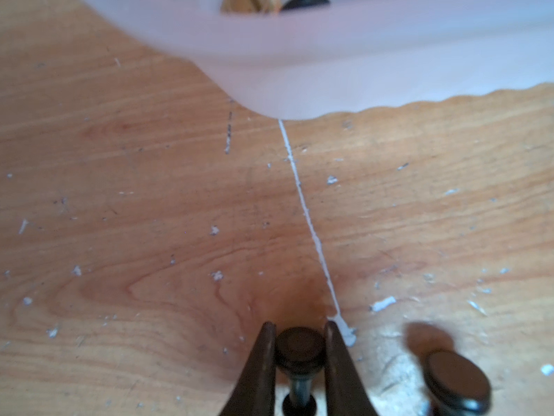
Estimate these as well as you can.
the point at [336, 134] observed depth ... 0.098 metres
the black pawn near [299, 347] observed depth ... 0.089 metres
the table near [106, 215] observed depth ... 0.114 metres
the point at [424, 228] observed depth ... 0.092 metres
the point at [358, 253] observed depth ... 0.097 metres
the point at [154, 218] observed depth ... 0.110 metres
